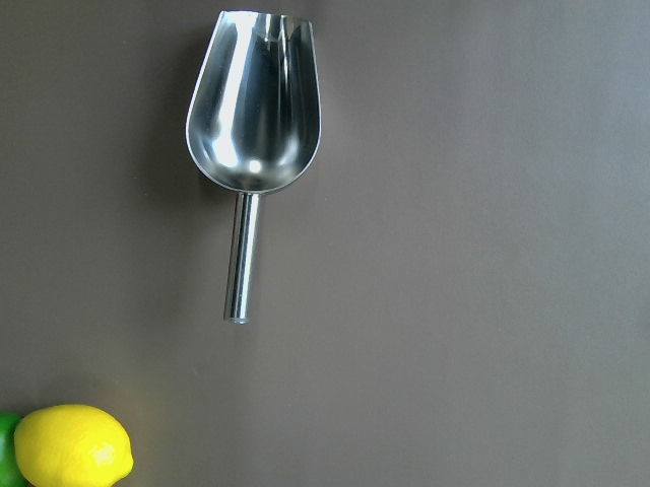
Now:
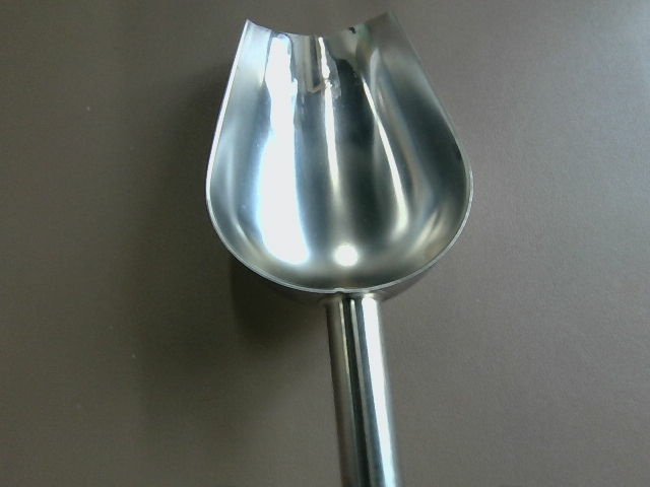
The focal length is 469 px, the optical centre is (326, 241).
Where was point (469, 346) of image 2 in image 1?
[316, 220]
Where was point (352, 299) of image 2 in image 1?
[247, 195]
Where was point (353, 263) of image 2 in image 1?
[257, 171]
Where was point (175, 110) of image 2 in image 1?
[176, 52]
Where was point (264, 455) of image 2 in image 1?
[206, 252]
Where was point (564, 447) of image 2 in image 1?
[348, 275]
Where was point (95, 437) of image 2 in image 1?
[125, 230]
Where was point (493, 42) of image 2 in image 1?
[380, 39]
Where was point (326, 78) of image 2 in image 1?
[266, 53]
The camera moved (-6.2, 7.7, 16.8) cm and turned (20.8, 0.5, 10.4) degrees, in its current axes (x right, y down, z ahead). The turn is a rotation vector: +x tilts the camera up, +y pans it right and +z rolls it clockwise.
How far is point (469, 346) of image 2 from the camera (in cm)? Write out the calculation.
In image 1: (316, 220)
Lens distortion: small
With the camera's turn undone = (316, 220) rotated by (-20.8, -0.5, -10.4) degrees = (324, 397)
Parallax in x = 324 − 469 = -145 px
Pixels from centre = 324 − 326 = -2 px
Depth = (focal length × move right − pixels from centre × move ahead) / parallax = (469 × (-6.2) − (-2) × 16.8) / (-145) = (-2907.8 − (-33.6)) / (-145) = -2874.2 / (-145) = 19.8 cm
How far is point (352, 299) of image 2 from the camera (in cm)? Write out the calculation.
In image 1: (247, 195)
Lens distortion: small
With the camera's turn undone = (247, 195) rotated by (-20.8, -0.5, -10.4) degrees = (248, 384)
Parallax in x = 248 − 352 = -104 px
Pixels from centre = 248 − 326 = -78 px
Depth = (focal length × move right − pixels from centre × move ahead) / parallax = (469 × (-6.2) − (-78) × 16.8) / (-104) = (-2907.8 − (-1310.4)) / (-104) = -1597.4 / (-104) = 15.4 cm
